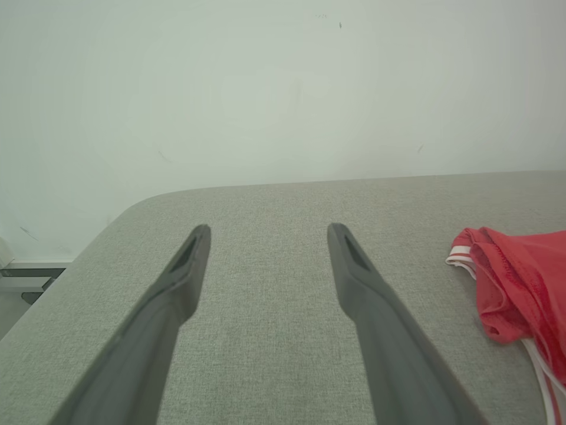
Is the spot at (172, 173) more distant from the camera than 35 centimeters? Yep.
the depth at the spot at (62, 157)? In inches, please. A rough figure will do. 27 inches.
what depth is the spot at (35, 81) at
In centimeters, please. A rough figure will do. 60 centimeters.
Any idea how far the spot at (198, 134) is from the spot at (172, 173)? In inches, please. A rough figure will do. 5 inches.
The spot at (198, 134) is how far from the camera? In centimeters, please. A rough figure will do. 66 centimeters.
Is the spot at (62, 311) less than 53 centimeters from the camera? Yep.
